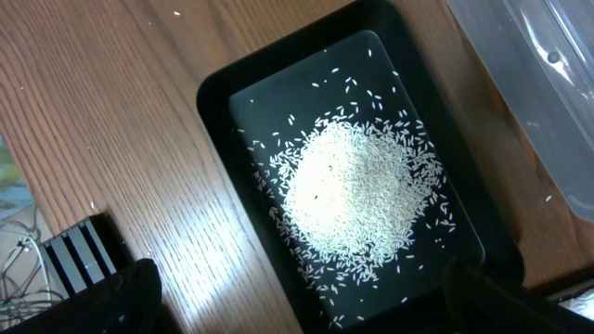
**Question:** wrist camera vertical offset from the gripper axis to the black tray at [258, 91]
Answer in cm. No need to be exact.
**Answer:** up 1 cm

**Question:** With respect to the gripper, is the black tray located on the left or on the right?
Options: right | left
**Answer:** left

**Question:** The black tray: how far in front of the fingers, along the direction the hand points?
Options: 41 cm | 12 cm | 22 cm
**Answer:** 22 cm

